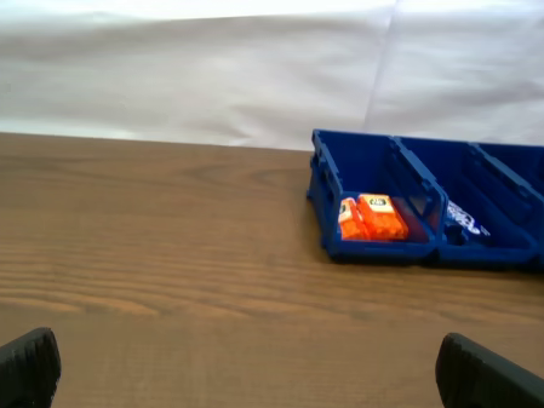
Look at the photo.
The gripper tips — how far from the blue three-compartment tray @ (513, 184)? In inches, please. About 16.2 in
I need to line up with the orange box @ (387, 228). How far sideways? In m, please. Right by 0.127 m
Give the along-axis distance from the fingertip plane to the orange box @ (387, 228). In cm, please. About 27.6 cm
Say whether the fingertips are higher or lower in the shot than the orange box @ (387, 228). Lower
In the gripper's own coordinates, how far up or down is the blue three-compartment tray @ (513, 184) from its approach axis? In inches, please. Down by 3.1 in
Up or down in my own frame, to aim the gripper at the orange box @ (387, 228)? Down
